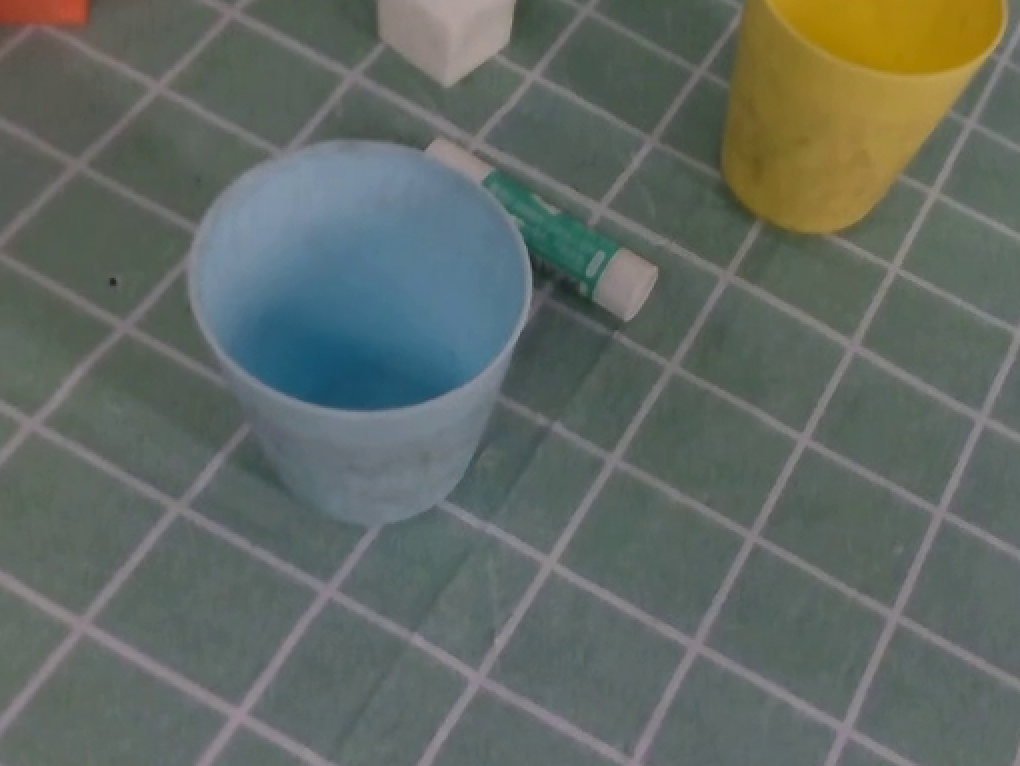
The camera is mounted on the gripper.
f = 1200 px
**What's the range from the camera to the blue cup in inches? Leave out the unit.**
14.1

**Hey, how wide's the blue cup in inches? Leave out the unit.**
3.1

